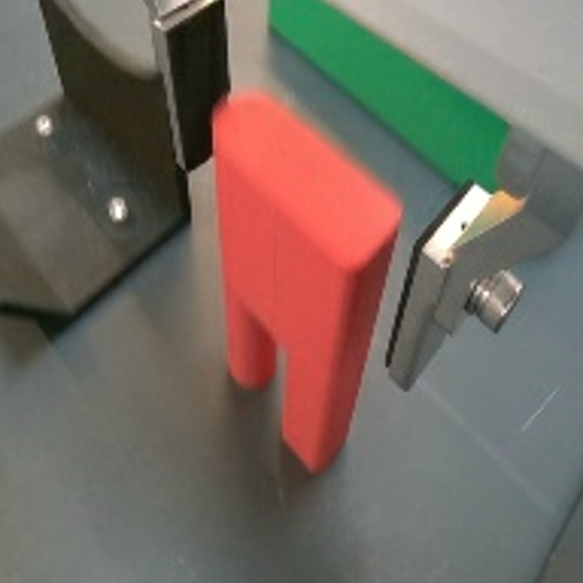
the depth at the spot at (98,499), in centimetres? Approximately 18.8 centimetres.
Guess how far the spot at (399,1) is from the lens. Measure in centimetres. Its depth is about 7.8 centimetres.
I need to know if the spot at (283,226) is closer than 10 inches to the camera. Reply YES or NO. YES.
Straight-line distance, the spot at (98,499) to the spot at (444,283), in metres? It's about 0.151 metres.
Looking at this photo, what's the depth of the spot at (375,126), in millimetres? It's roughly 316 millimetres from the lens.
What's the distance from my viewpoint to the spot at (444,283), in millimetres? Estimated at 115 millimetres.
